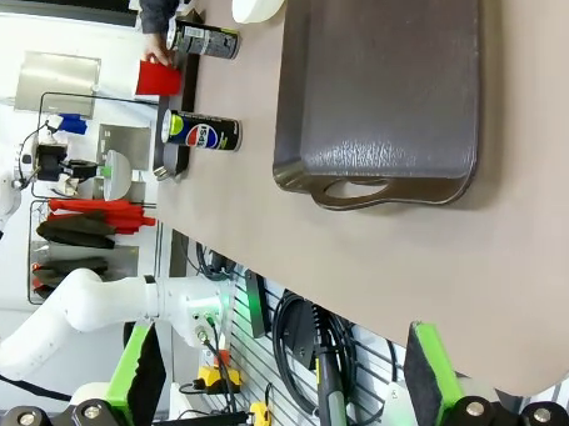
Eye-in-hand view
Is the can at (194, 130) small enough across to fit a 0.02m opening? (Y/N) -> N
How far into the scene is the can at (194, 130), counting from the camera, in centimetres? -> From the lens, the can at (194, 130) is about 65.6cm away.
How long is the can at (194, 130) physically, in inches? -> The actual length of the can at (194, 130) is close to 4.7in.
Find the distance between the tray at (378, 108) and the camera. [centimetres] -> The distance from the camera to the tray at (378, 108) is 38.4cm.
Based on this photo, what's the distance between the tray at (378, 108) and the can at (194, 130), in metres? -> As the crow flies, the tray at (378, 108) to the can at (194, 130) is 0.345m.
